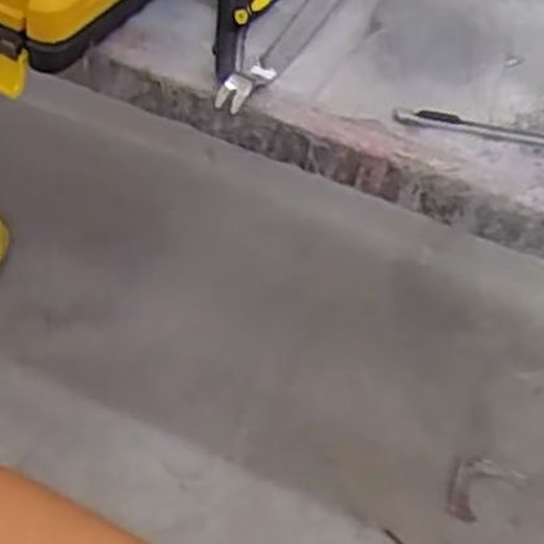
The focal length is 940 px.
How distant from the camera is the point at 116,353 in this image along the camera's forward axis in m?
1.024

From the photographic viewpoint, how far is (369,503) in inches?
37.24

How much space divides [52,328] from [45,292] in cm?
4.7

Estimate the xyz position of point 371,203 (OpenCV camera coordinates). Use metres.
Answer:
(0.124, -0.087, 1.197)

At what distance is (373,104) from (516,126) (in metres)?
0.106

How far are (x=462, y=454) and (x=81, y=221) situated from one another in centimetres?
51.0

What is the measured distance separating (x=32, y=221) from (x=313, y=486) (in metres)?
0.466

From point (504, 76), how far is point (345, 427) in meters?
0.416

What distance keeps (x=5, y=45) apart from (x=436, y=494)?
605 mm

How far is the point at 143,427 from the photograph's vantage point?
0.990 meters

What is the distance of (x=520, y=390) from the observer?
1072mm

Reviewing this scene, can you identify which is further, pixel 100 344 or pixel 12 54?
pixel 100 344

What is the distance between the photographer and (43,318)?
1.053 metres

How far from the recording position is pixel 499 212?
2.134 feet

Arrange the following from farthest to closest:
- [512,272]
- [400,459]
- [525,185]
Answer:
[512,272] > [400,459] > [525,185]

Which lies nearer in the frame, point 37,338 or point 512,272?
point 37,338

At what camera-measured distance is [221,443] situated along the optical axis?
3.205ft

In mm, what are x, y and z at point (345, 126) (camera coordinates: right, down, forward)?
(51, -103, 663)

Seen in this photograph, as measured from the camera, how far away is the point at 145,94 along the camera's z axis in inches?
27.46

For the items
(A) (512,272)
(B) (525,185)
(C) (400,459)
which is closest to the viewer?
(B) (525,185)

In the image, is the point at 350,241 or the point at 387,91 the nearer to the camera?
the point at 387,91

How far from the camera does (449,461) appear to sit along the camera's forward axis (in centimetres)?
99.1

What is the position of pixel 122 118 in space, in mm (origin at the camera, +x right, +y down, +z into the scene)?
(-202, -208, 1255)
